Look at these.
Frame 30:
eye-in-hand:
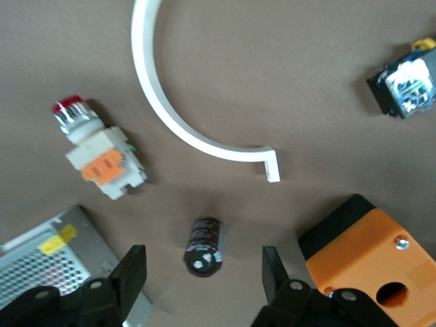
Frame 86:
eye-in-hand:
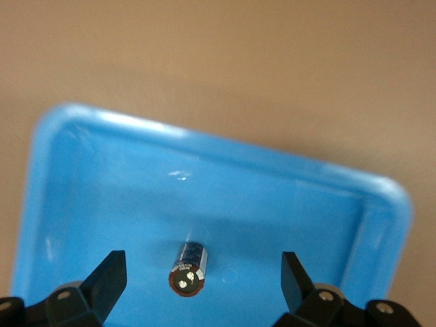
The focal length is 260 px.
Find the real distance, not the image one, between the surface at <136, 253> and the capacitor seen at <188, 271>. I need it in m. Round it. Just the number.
0.08
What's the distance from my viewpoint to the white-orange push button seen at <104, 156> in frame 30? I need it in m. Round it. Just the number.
0.19
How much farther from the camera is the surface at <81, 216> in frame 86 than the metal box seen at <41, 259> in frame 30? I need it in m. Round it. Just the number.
0.04
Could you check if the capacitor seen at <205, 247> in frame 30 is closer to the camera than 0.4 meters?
yes
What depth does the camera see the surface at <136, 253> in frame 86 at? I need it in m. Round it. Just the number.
0.25
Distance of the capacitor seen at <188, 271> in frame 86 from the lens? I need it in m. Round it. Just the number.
0.20
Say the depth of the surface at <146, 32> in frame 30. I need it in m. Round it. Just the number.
0.18
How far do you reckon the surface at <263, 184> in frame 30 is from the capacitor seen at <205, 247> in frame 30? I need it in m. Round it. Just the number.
0.07
